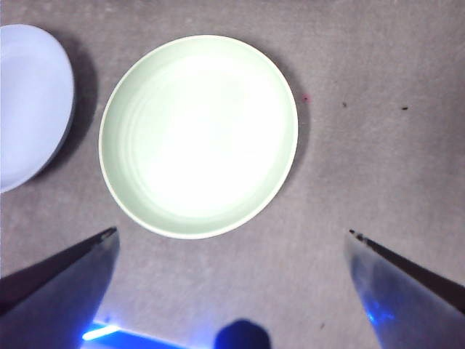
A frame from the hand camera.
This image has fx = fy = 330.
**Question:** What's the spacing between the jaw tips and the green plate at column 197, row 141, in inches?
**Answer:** 8.6 inches

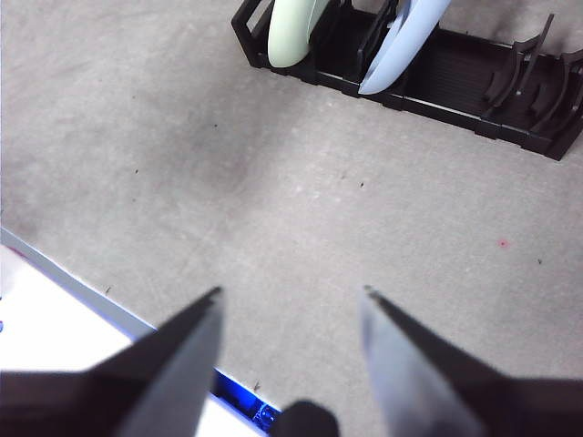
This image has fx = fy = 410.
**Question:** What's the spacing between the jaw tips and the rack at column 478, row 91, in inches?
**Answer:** 17.2 inches

